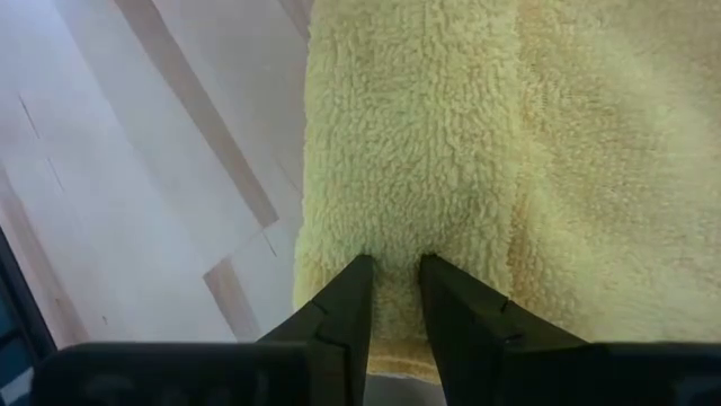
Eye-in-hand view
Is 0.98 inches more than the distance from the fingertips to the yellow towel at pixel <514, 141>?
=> no
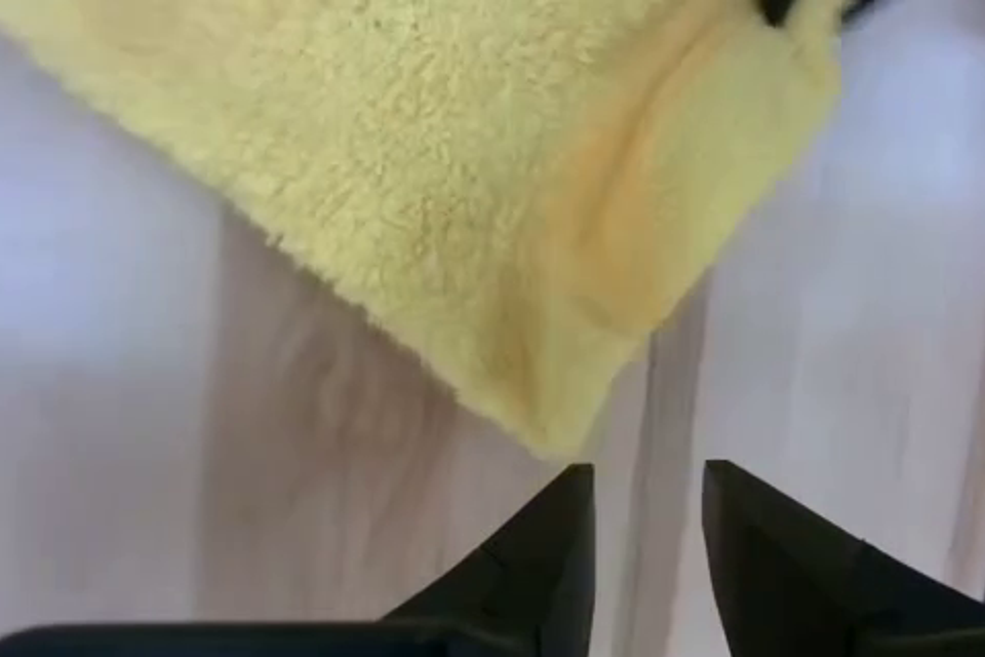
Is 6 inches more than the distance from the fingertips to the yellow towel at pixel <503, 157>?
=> yes
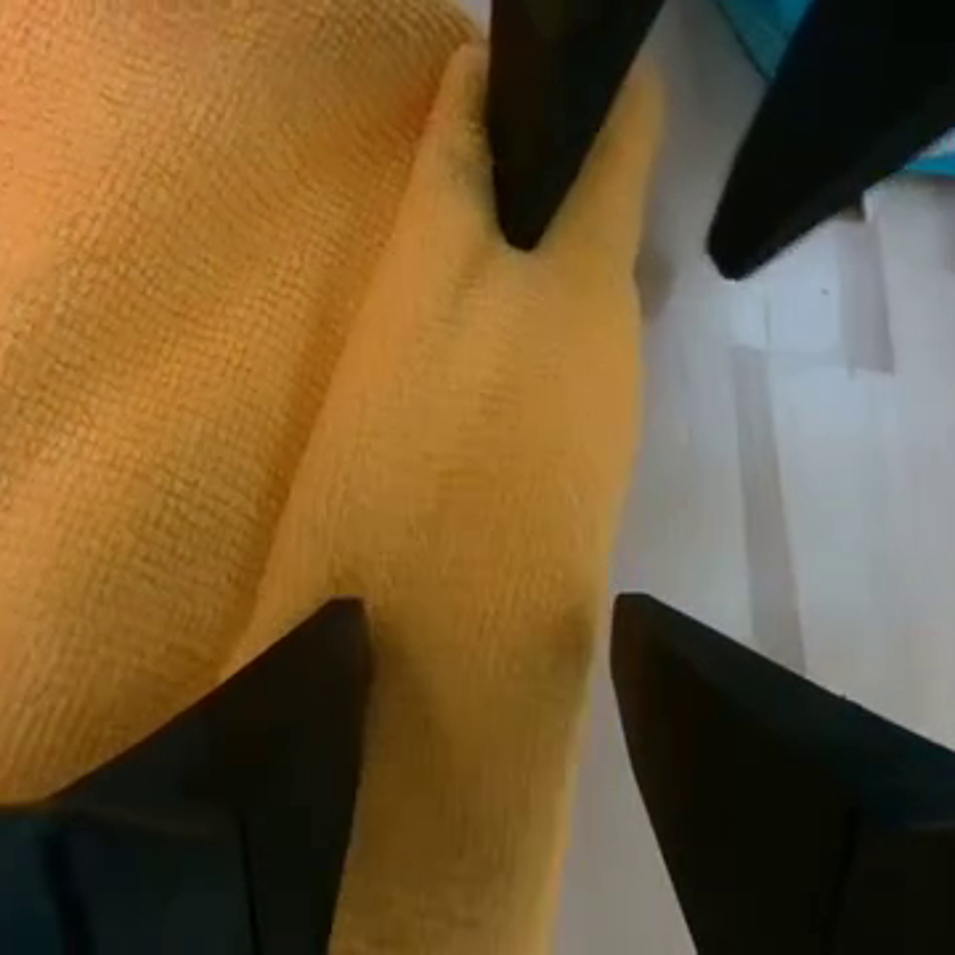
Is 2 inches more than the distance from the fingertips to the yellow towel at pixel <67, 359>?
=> no
